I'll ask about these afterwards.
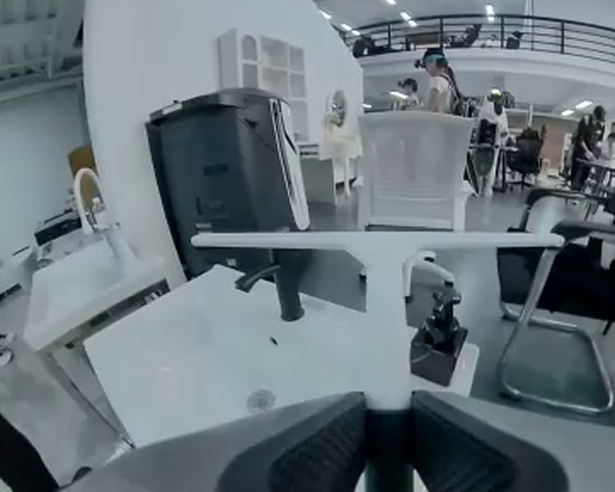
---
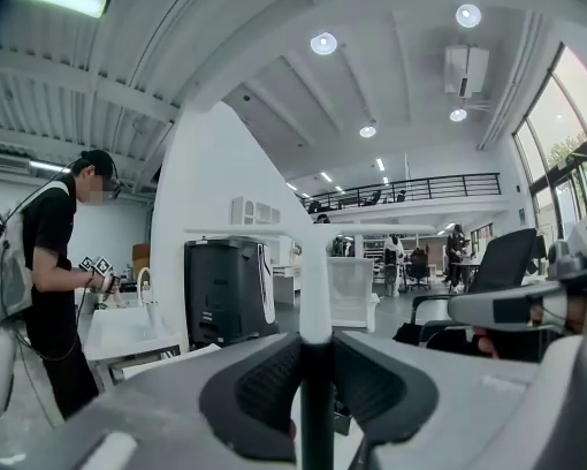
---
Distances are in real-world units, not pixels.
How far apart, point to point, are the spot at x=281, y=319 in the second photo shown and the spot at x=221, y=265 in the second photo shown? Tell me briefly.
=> Just about 143.0 centimetres.
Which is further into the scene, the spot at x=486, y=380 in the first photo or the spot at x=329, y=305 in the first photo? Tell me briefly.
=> The spot at x=486, y=380 in the first photo, by depth.
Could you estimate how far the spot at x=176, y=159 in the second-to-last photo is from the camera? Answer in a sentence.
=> I'd estimate 122.0 centimetres.
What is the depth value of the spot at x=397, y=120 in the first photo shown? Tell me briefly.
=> 86.3 centimetres, roughly.
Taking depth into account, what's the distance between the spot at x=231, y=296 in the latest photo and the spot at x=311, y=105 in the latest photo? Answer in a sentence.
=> It comes to 603.9 centimetres.
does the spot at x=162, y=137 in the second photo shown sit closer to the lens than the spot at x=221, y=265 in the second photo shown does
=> No
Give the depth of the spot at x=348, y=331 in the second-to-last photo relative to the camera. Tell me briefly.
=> Depth: 44.1 centimetres.
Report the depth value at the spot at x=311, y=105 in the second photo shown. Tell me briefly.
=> Close to 491.6 centimetres.
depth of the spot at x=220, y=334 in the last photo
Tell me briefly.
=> Approximately 116.4 centimetres.
